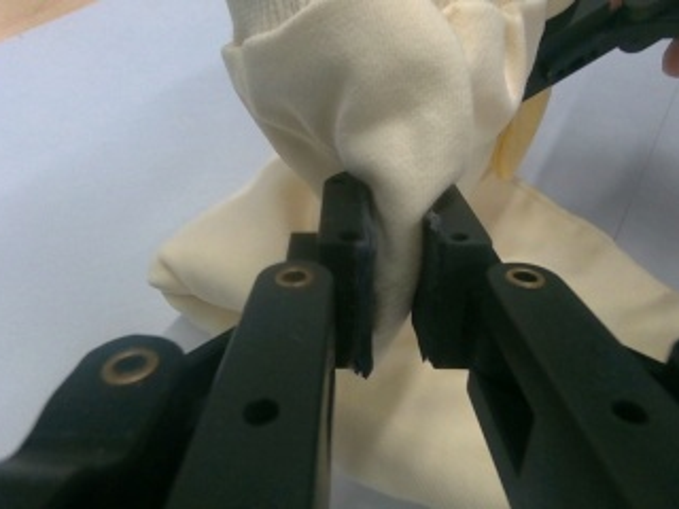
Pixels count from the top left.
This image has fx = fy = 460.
Find the depth of pixel x=376, y=94.
A) 0.047 meters
B) 0.089 meters
Answer:
B)
What distance is pixel x=62, y=306 from the camera at?
A) 0.169 meters
B) 0.080 meters
C) 0.038 meters
Answer:
A)
Assess if pixel x=376, y=206 is at a larger distance from the camera than pixel x=18, y=107.
A) No
B) Yes
Answer:
A)
Give the depth of pixel x=315, y=56 relative to the camera.
A) 0.090 meters
B) 0.050 meters
Answer:
A)
Compare the depth of pixel x=181, y=43 and pixel x=482, y=355; which is closer to the camera?
A) pixel x=181, y=43
B) pixel x=482, y=355
Answer:
B)
